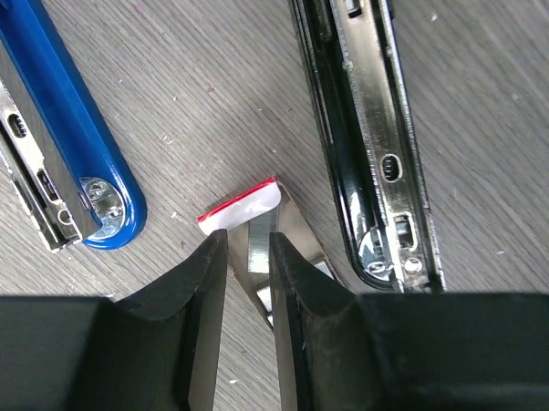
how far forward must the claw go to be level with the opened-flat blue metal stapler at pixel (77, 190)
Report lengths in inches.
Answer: 0.3 inches
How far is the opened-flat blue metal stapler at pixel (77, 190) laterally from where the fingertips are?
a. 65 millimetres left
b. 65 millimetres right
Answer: a. 65 millimetres left
